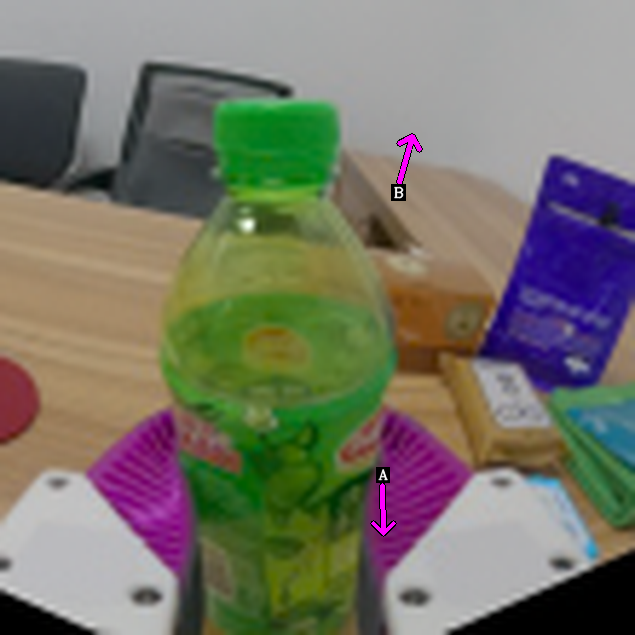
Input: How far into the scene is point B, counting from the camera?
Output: 163.0 cm
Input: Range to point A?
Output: 9.4 cm
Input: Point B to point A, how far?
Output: 170.0 cm
